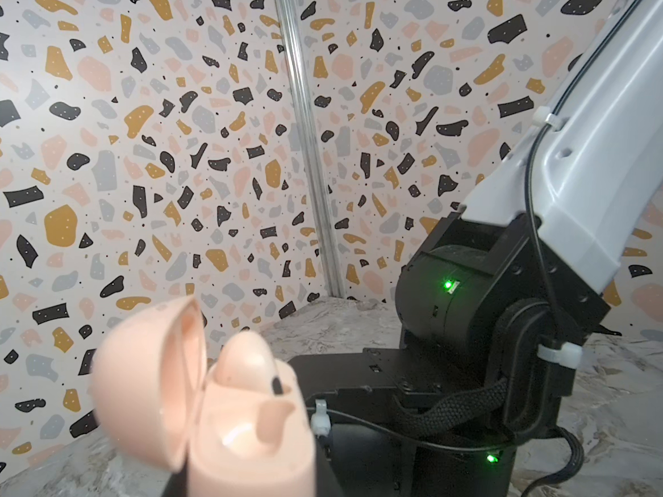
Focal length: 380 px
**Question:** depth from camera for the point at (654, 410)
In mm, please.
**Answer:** 531

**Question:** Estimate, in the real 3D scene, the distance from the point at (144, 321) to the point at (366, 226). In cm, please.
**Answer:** 94.1

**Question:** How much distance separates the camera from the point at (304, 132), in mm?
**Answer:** 993

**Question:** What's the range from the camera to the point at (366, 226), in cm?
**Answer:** 100.6

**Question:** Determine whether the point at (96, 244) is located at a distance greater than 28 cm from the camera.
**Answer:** yes

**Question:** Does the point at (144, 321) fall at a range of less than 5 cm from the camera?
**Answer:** no

